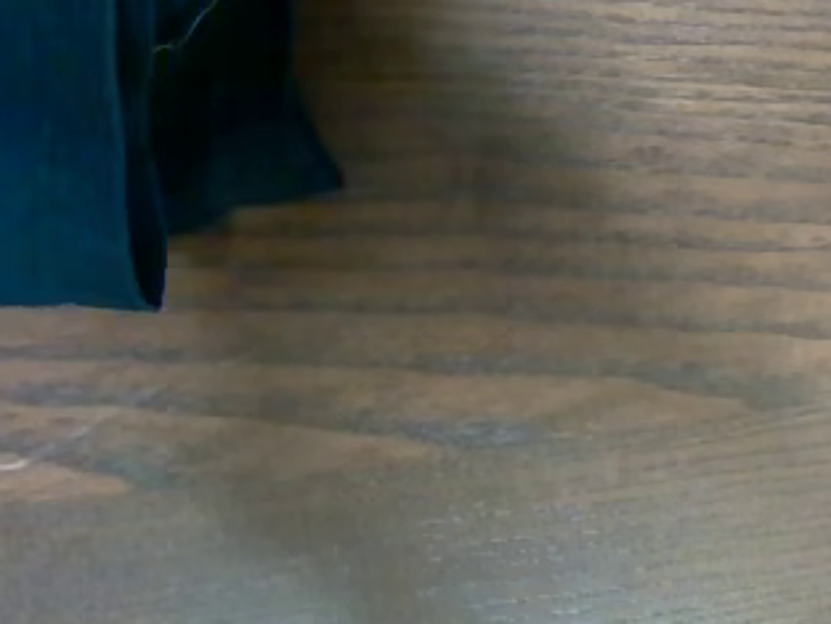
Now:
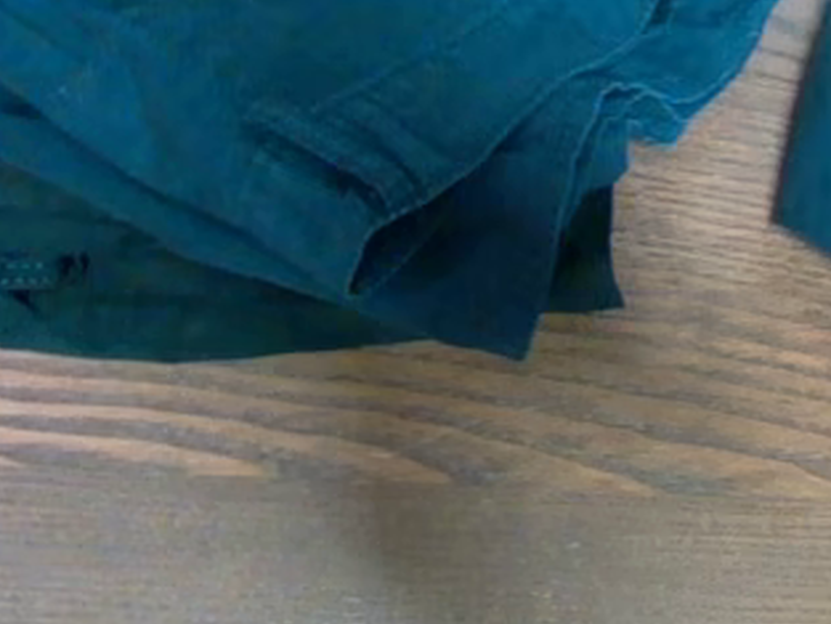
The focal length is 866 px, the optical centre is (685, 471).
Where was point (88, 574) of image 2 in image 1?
out of view
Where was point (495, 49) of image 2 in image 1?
out of view
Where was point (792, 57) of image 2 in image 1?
out of view
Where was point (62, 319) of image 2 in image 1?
out of view
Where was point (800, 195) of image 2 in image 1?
out of view
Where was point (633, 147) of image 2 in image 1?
out of view
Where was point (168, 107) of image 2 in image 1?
out of view
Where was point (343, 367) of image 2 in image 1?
out of view
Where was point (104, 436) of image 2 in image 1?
out of view
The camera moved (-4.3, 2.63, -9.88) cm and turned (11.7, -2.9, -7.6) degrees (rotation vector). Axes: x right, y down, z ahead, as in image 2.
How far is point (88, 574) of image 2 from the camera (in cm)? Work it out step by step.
Match in image 1: out of view, so can't triangulate
Depth ≈ 27.6 cm
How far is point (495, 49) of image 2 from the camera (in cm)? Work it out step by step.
Match in image 1: out of view, so can't triangulate
Depth ≈ 27.3 cm
